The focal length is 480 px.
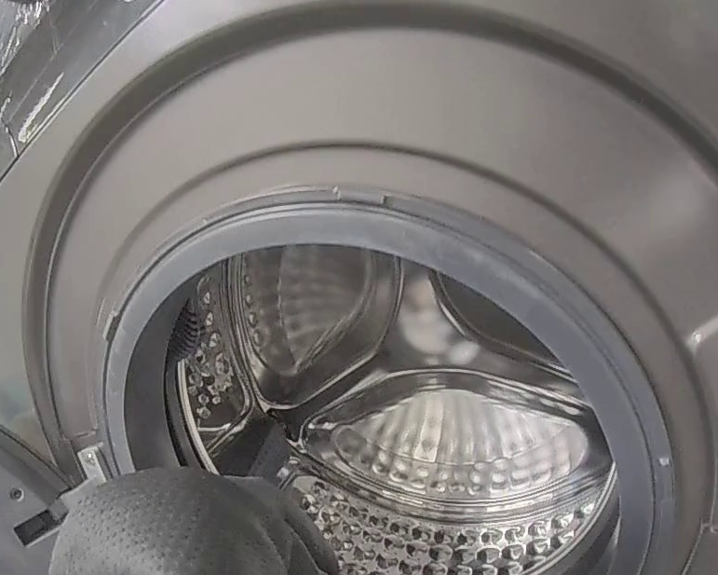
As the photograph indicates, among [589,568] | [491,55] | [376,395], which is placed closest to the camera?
[491,55]

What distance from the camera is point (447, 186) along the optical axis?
0.187 meters

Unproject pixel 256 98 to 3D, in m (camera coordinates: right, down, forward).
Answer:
(-0.041, -0.081, 0.197)

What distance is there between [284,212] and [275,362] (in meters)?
0.429

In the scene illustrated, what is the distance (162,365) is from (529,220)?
0.247 m

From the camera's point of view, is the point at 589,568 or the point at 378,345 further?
the point at 378,345

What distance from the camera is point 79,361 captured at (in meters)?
0.288

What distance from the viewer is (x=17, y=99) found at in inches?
8.72

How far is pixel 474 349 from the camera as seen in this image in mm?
507

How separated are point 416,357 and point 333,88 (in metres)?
0.381

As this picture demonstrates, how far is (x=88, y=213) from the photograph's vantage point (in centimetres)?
24.6

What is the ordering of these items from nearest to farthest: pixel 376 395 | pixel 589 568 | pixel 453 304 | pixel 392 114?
pixel 392 114 → pixel 589 568 → pixel 453 304 → pixel 376 395

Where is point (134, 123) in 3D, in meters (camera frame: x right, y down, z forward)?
(-0.107, -0.084, 0.218)

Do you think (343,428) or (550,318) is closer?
(550,318)

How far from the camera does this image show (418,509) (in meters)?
0.507

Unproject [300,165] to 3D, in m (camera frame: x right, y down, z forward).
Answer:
(-0.024, -0.052, 0.203)

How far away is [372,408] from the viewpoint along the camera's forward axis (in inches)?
22.16

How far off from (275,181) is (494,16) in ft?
0.353

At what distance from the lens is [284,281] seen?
56.1 centimetres

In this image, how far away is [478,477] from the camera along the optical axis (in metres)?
0.517

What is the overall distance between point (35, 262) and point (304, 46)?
0.214 meters

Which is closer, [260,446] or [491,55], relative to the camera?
[491,55]

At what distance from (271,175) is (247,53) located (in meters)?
0.053
